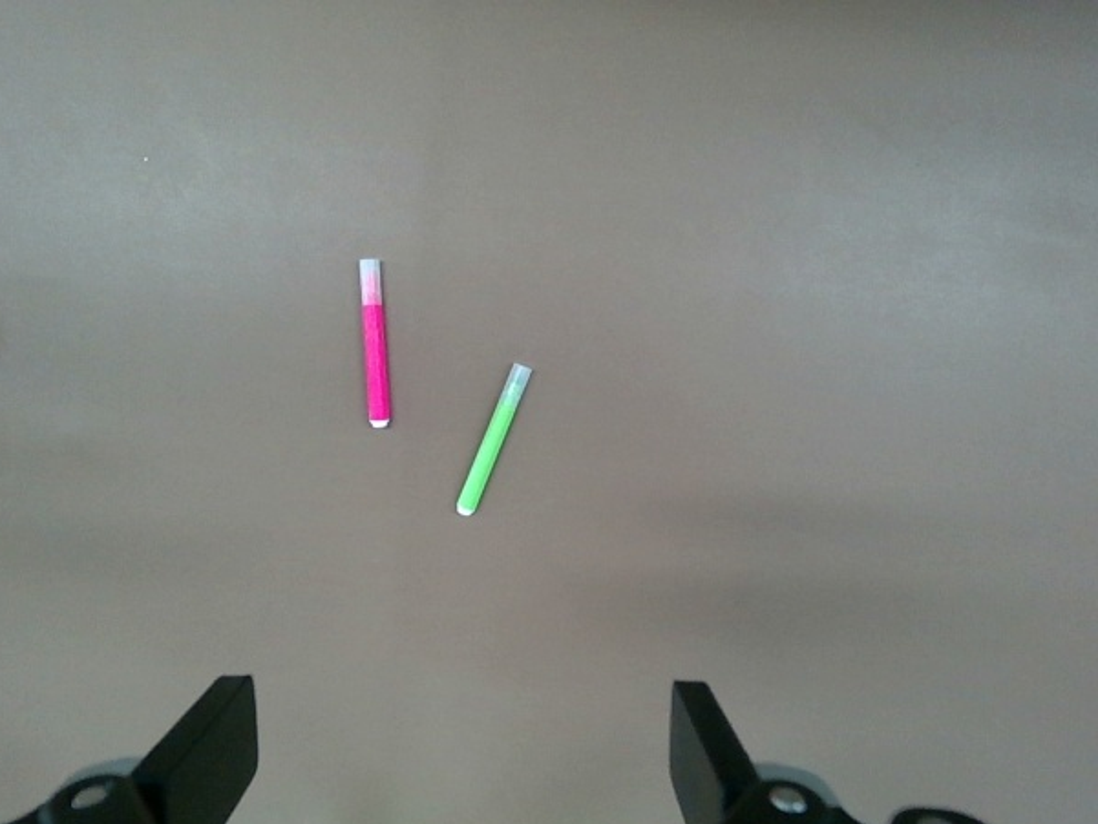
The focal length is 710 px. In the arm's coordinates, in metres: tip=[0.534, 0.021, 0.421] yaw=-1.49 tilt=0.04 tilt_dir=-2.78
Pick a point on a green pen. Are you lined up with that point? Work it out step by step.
Green pen: pixel (494, 441)
Spot straight below the gripper: (493, 436)
Error right in the image ≈ 0.000 m
Error up in the image ≈ -0.004 m
Image right, in the arm's axes = (cos(yaw), sin(yaw)) = (cos(-1.49), sin(-1.49)) = (0.081, -0.997)
Image up, in the arm's axes = (-sin(yaw), cos(yaw)) = (0.997, 0.081)
Move = error right × image right + error up × image up = 0.000 × (0.081, -0.997) + (-0.004) × (0.997, 0.081) = (-0.004, 0.000) m
New position = tip + move = (0.534, 0.021) + (-0.004, 0.000) = (0.530, 0.021) m
Length of the move = √((-0.004)² + 0.000²) = 0.004 m
Lined up (within 0.02 m)? 0.004 < 0.02, so yes
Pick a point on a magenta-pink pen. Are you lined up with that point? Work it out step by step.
Magenta-pink pen: pixel (375, 344)
Spot straight below the gripper: (493, 436)
Error right in the image ≈ -0.093 m
Error up in the image ≈ 0.076 m
Image right, in the arm's axes = (cos(yaw), sin(yaw)) = (cos(-1.49), sin(-1.49)) = (0.081, -0.997)
Image up, in the arm's axes = (-sin(yaw), cos(yaw)) = (0.997, 0.081)
Move = error right × image right + error up × image up = -0.093 × (0.081, -0.997) + 0.076 × (0.997, 0.081) = (0.068, 0.099) m
New position = tip + move = (0.534, 0.021) + (0.068, 0.099) = (0.602, 0.120) m
Length of the move = √(0.068² + 0.099²) = 0.120 m
Lined up (within 0.02 m)? 0.120 ≥ 0.02, so no
